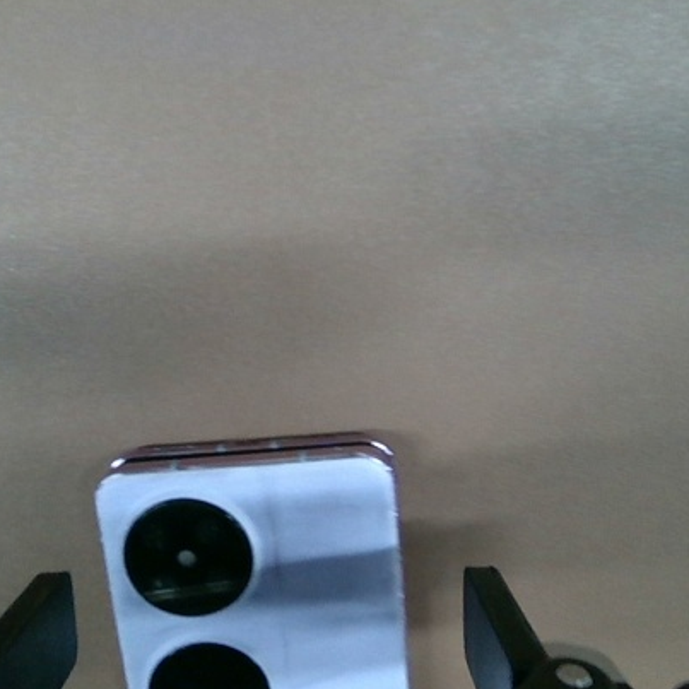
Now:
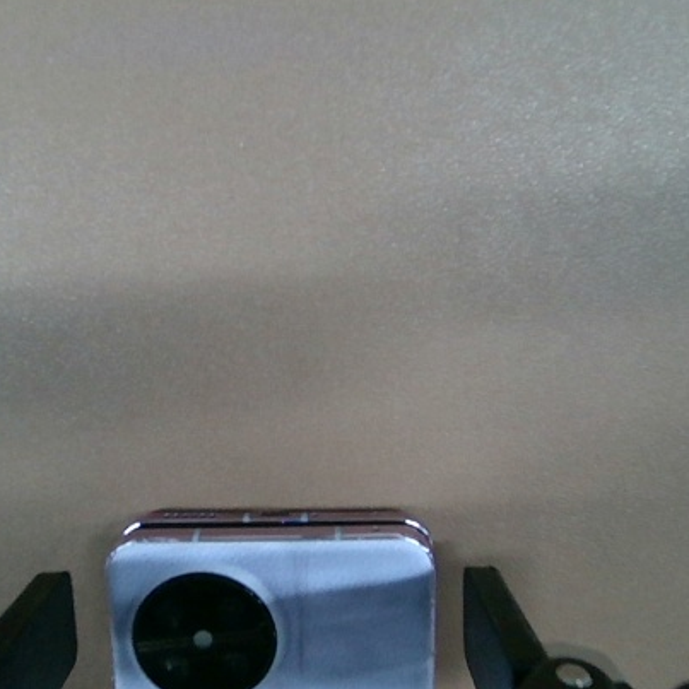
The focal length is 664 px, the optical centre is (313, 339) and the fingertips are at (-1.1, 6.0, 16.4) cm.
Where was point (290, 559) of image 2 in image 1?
[260, 482]
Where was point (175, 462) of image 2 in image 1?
[157, 400]
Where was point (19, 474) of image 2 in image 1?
[16, 414]
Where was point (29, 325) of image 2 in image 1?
[16, 275]
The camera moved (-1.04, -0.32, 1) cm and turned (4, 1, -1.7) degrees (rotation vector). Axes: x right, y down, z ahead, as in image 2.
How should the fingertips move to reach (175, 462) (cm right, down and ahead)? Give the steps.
In image 1: (157, 400)
Lens distortion: small
Corrected for the turn = (157, 400) rotated by (-4, -1, 1.7) degrees = (141, 443)
Disparity in x = 141 − 175 = -34 px
Pixels from centre = 141 − 313 = -172 px
Depth = (focal length × move right − pixels from centre × move ahead) ÷ disparity = (664 × (-1.04) − (-172) × 1) ÷ (-34) = (-690.56 − (-172)) ÷ (-34) = -518.56 ÷ (-34) = 15.3 cm
Right of the camera = (x − centre x) × depth ÷ focal length = (175 − 313) × 15.3 ÷ 664 = -3.2 cm
Down from the camera = (y − centre y) × depth ÷ focal length = (462 − 339) × 15.3 ÷ 664 = 2.8 cm
From the fingertips = (right, down, depth) − fingertips = (-3.2, 2.8, 15.3) − (-1.1, 6.0, 16.4) = (-2.1, -3.2, -1.1) cm
Would closing now pinch that exact spot? no
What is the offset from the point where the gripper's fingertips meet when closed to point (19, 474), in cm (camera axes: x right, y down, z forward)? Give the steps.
In image 1: (16, 414)
Lens distortion: small
Corrected for the turn = (16, 414) rotated by (-4, -1, 1.7) degrees = (-4, 453)
Disparity in x = -4 − 19 = -23 px
Pixels from centre = -4 − 313 = -317 px
Depth = (focal length × move right − pixels from centre × move ahead) ÷ disparity = (664 × (-1.04) − (-317) × 1) ÷ (-23) = (-690.56 − (-317)) ÷ (-23) = -373.56 ÷ (-23) = 16.2 cm
Right of the camera = (x − centre x) × depth ÷ focal length = (19 − 313) × 16.2 ÷ 664 = -7.2 cm
Down from the camera = (y − centre y) × depth ÷ focal length = (474 − 339) × 16.2 ÷ 664 = 3.3 cm
From the fingertips = (right, down, depth) − fingertips = (-7.2, 3.3, 16.2) − (-1.1, 6.0, 16.4) = (-6.1, -2.7, -0.2) cm
Would closing now pinch that exact spot? no
